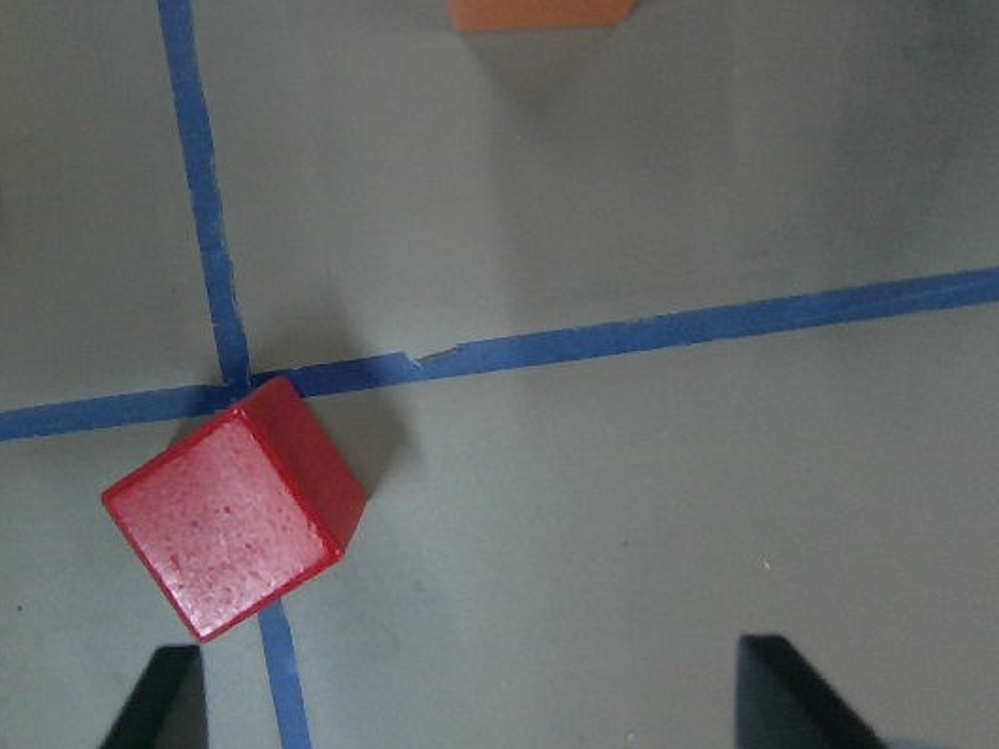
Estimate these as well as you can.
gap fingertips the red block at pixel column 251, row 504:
8.9 cm
